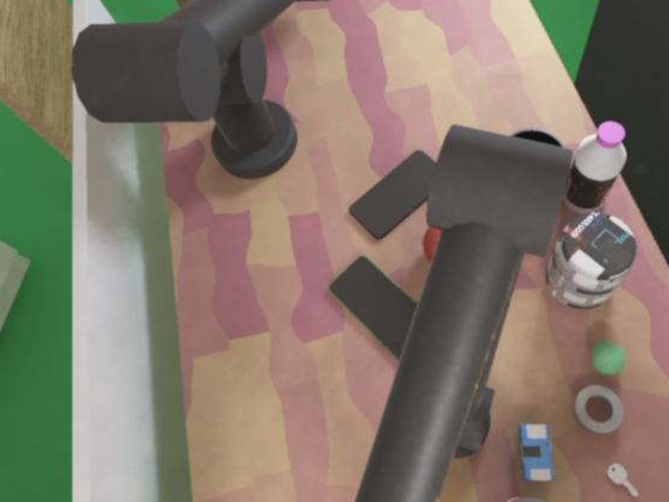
Could you work out the distance between the phone located at (395,196) and the box located at (536,452)?
[A] 39.2 centimeters [B] 22.5 centimeters
[A]

Could you check which is nearer to the camera, the surface at (557,181) or the phone located at (395,196)?
[A] the surface at (557,181) [B] the phone located at (395,196)
[A]

What's the depth of the surface at (538,260) in this frame?
[A] 37.1 centimeters [B] 8.2 centimeters [C] 17.5 centimeters [D] 79.0 centimeters
[D]

Distance of the box located at (536,452) from camera < 120 centimeters?
[A] Yes [B] No
[A]

Given 30 centimeters, is the surface at (631,264) nearer the camera than that?
[A] Yes [B] No
[B]

Of the surface at (168,111) and the surface at (613,156), which sits deeper in the scene?
[A] the surface at (613,156) [B] the surface at (168,111)
[A]

How far are the surface at (168,111) and the surface at (631,264) from each other?
[A] 83.6 centimeters [B] 53.4 centimeters [C] 21.8 centimeters [D] 34.1 centimeters
[B]

